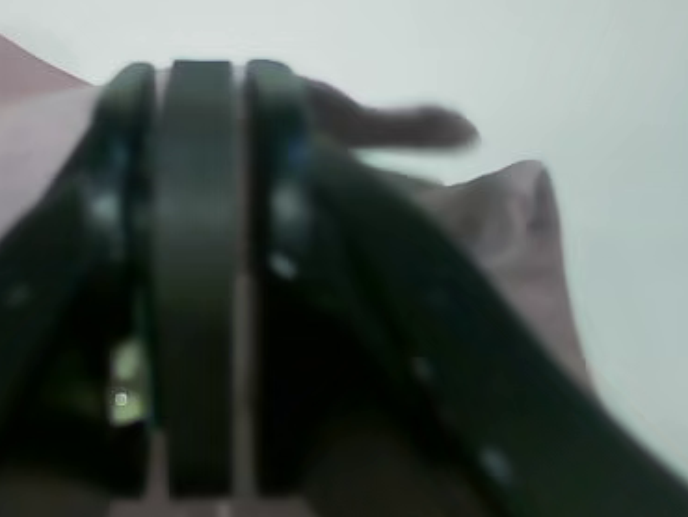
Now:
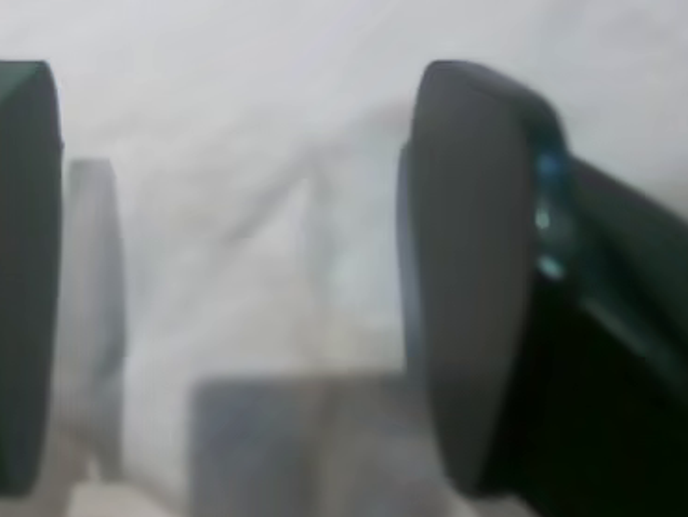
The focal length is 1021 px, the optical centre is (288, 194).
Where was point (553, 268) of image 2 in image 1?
on the gripper
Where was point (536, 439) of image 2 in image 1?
on the gripper
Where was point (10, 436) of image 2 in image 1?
on the gripper
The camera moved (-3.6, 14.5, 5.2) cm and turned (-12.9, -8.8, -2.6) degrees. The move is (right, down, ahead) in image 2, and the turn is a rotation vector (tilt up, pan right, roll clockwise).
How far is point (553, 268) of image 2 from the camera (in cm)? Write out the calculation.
Same point in image 1: it moves with the camera, so can't triangulate
Depth by eye ≈ 8.0 cm
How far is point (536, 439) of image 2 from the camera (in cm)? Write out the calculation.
Same point in image 1: it moves with the camera, so can't triangulate
Depth by eye ≈ 8.7 cm
